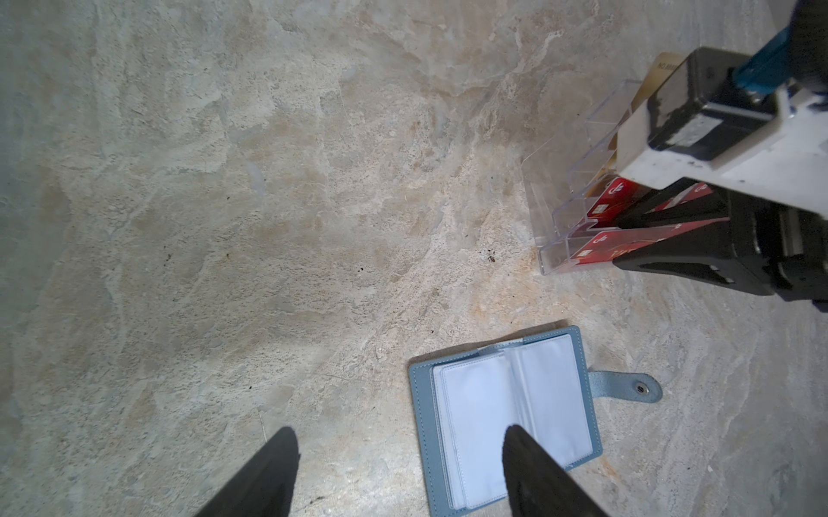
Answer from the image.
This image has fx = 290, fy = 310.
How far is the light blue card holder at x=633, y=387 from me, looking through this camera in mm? ~234 mm
